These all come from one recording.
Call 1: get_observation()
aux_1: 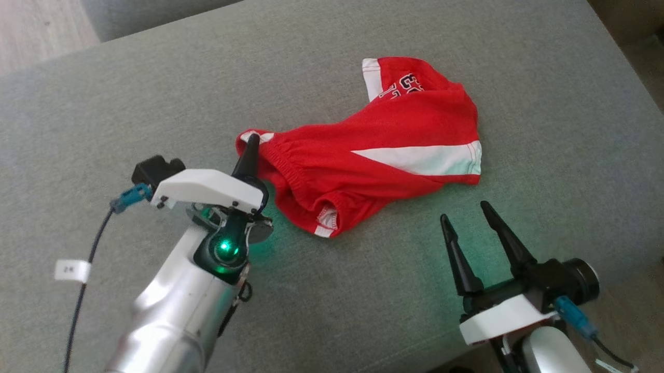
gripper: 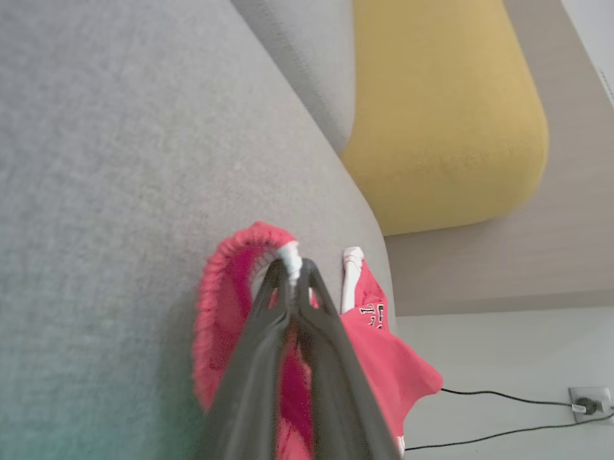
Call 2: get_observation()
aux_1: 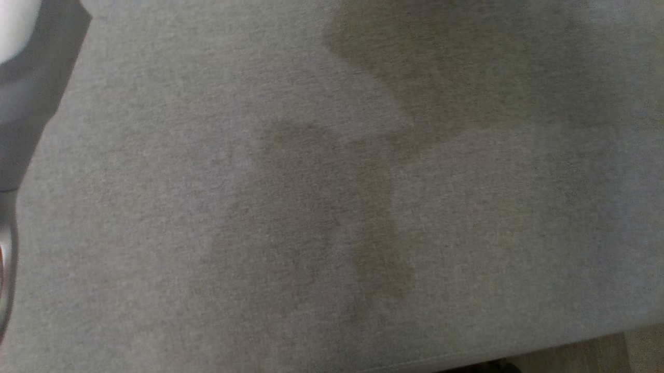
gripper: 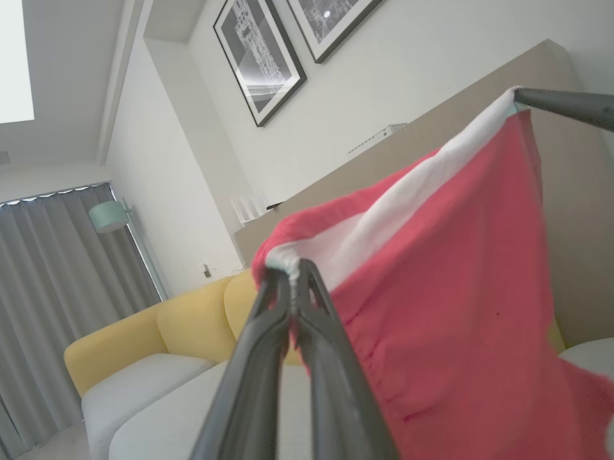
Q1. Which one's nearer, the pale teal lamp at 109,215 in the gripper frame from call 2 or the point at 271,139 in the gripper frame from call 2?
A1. The point at 271,139 in the gripper frame from call 2.

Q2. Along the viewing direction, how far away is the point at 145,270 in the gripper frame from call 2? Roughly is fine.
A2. Around 322 centimetres.

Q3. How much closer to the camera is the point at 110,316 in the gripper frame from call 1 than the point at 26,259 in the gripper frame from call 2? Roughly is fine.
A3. 251 centimetres.

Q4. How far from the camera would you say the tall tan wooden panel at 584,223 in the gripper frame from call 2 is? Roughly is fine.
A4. Around 61 centimetres.

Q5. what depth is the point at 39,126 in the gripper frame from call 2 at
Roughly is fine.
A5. Around 236 centimetres.

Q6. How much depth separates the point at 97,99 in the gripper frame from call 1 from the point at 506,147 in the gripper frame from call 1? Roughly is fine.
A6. Around 39 centimetres.

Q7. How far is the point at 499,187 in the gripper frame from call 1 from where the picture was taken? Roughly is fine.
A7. Around 56 centimetres.

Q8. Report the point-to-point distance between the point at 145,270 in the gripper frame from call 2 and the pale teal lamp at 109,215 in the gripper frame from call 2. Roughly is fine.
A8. Around 80 centimetres.

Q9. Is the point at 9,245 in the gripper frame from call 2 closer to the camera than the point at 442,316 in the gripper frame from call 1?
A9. No.

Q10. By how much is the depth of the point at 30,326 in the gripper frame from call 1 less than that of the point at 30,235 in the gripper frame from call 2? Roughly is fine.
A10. 260 centimetres.

